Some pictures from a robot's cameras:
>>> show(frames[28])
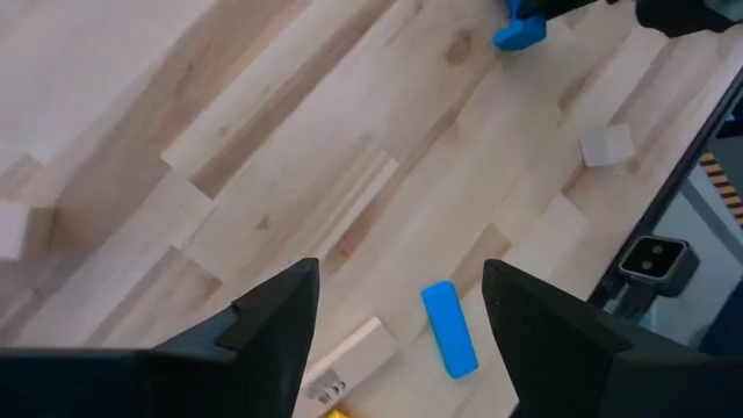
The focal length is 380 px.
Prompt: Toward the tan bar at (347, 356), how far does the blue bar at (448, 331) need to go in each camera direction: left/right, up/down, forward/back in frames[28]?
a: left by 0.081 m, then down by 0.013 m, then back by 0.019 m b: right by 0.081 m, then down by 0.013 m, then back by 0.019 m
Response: a

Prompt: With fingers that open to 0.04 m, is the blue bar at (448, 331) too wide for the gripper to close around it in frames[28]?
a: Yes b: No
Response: b

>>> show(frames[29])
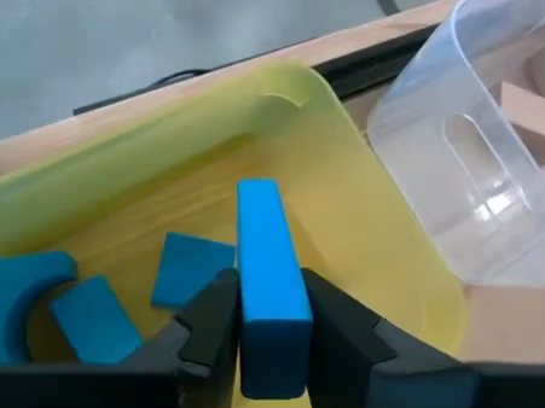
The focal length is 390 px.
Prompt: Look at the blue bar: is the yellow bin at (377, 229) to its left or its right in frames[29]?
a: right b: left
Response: a

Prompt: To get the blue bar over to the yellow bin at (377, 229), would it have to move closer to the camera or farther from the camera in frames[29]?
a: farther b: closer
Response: a

